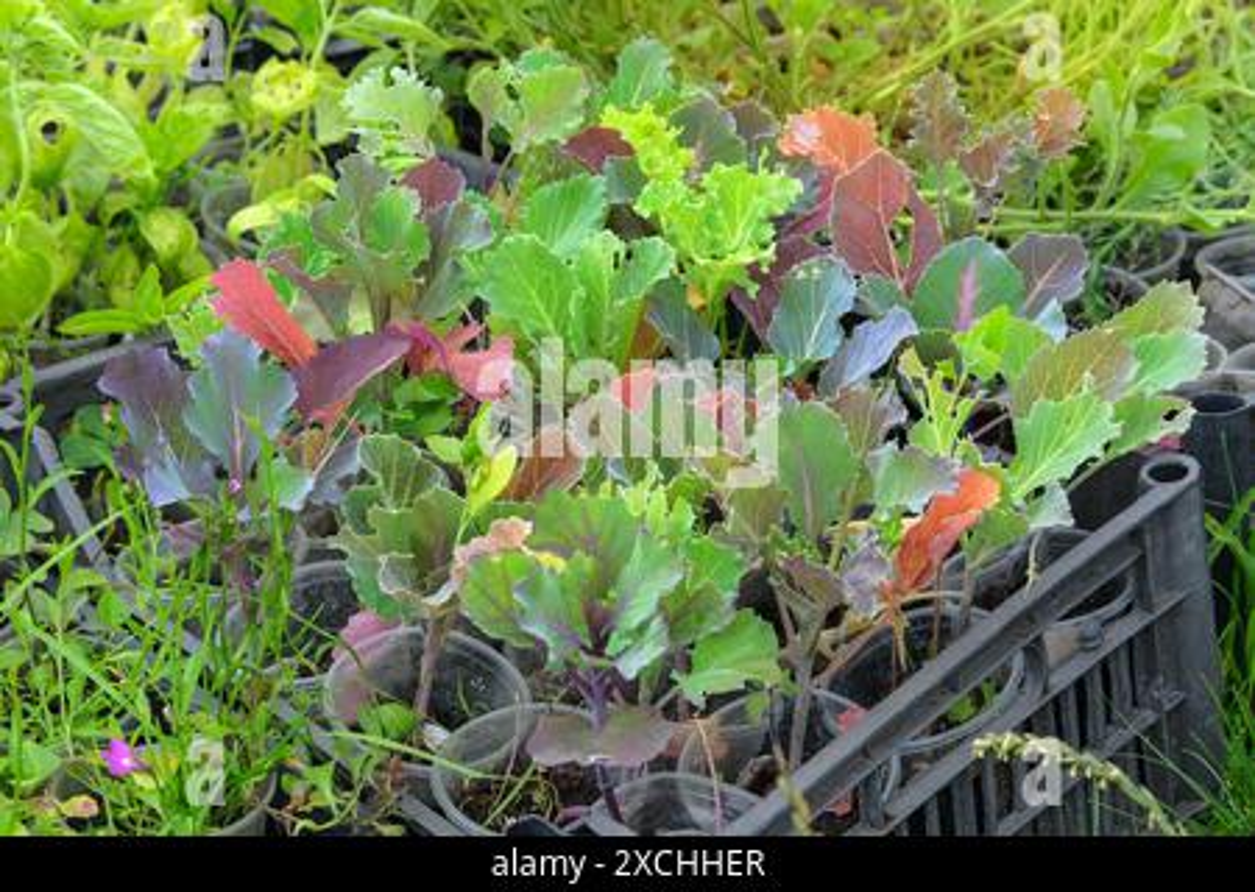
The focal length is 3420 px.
Please compute the straight-line distance between the black plastic crate at pixel <1069, 698> and the broad green leaf at pixel <601, 742>.

Approximately 0.8 feet

What's the camera's distance to the young plant at pixel <620, 623>?

Approximately 4.7 feet

What is the distance between the plant stem at pixel <598, 726> and pixel <991, 157>, measured point to point?

Approximately 1.5 feet

Less than 10 feet from the camera: is that where the broad green leaf at pixel <601, 742> is? (yes/no)

Yes

distance camera the seedling pot at pixel <765, 737>

Approximately 5.0 feet

Tell me the distance from the viewpoint to the black plastic crate at pixel <1069, 698>.

Approximately 5.1 feet

Which is nearer to the camera, would you say: the plant stem at pixel <598, 726> or pixel <991, 157>?

The plant stem at pixel <598, 726>

So how far is the seedling pot at pixel <765, 737> from the young plant at pixel <620, 623>?

Approximately 0.4 feet

